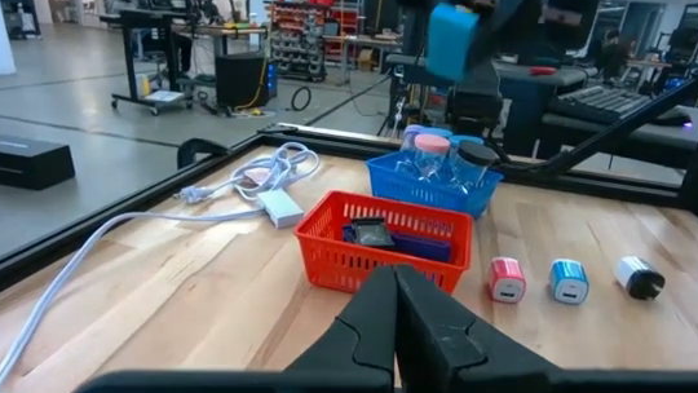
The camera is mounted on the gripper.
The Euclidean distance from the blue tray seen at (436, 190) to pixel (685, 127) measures 74.4 centimetres.
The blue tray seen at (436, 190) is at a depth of 50.6 centimetres.
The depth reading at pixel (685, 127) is 88.8 centimetres.
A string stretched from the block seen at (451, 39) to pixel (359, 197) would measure 18.5 centimetres.
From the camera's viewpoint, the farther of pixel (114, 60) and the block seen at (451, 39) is pixel (114, 60).
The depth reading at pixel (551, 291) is 41.0 centimetres.
